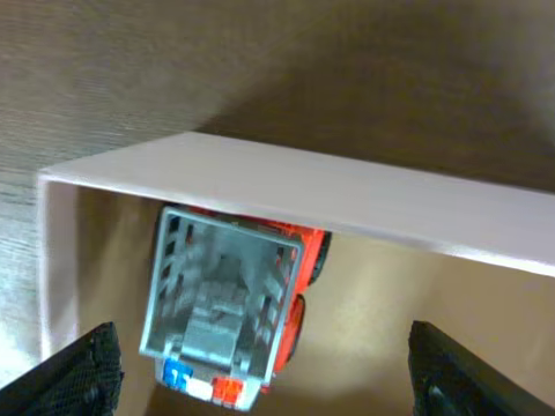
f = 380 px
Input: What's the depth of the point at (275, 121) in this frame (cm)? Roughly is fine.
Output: 17
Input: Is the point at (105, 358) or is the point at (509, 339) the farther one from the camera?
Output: point at (509, 339)
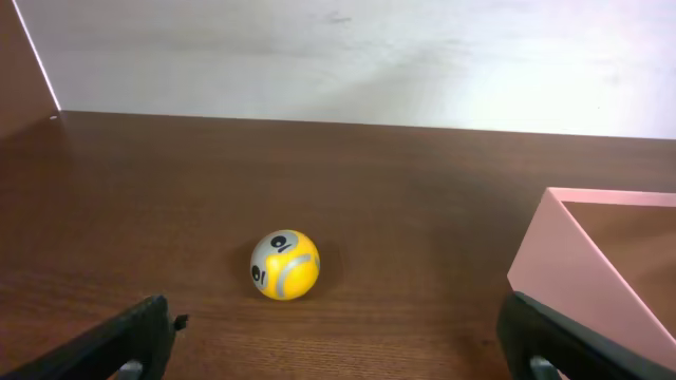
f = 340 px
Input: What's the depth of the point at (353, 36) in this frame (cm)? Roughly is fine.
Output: 54
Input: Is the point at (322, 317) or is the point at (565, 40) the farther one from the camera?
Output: point at (565, 40)
